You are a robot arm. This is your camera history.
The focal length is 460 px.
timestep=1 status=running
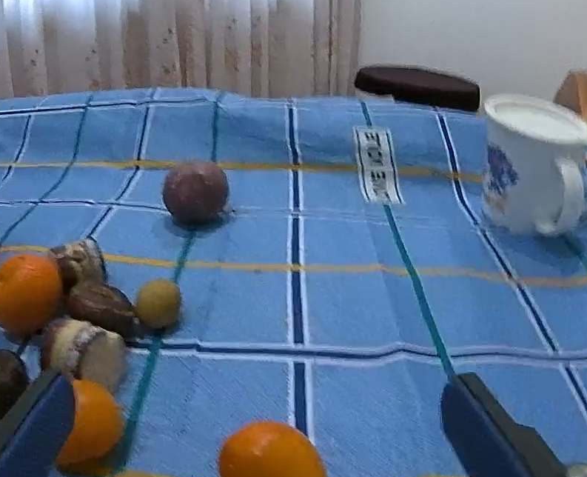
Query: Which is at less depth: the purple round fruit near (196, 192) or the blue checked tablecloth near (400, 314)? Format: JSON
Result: {"answer": "blue checked tablecloth"}
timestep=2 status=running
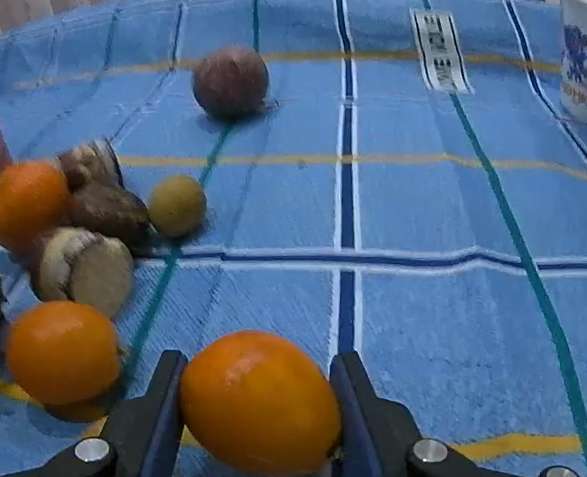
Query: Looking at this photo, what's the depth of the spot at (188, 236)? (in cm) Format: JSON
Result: {"answer_cm": 20.3}
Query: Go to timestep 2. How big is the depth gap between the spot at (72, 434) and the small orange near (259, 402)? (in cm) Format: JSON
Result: {"answer_cm": 3.6}
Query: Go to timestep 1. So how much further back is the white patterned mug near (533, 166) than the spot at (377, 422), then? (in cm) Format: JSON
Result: {"answer_cm": 13.0}
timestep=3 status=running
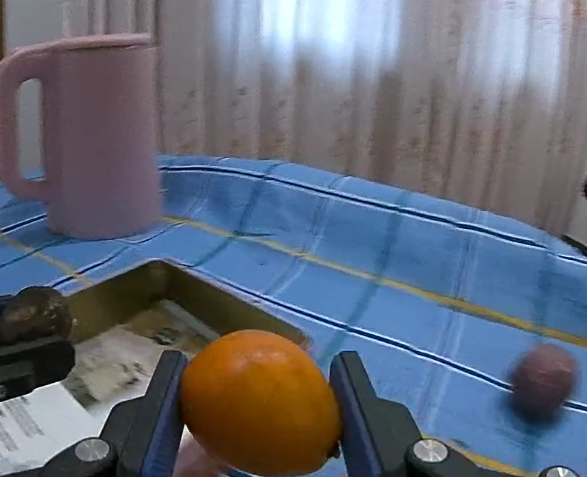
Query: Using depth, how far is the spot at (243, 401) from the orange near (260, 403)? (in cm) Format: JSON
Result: {"answer_cm": 0.4}
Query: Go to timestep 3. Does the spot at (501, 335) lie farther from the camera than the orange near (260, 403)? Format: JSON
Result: {"answer": true}
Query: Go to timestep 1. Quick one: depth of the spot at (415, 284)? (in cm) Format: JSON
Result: {"answer_cm": 28.0}
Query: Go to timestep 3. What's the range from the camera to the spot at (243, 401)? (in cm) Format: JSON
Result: {"answer_cm": 9.2}
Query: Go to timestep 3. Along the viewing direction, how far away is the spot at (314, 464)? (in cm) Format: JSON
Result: {"answer_cm": 9.4}
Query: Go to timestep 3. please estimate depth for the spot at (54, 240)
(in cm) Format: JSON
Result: {"answer_cm": 44.3}
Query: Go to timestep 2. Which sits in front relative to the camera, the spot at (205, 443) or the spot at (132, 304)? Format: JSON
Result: {"answer": "spot at (205, 443)"}
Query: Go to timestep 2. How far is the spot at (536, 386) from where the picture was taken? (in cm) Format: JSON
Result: {"answer_cm": 12.5}
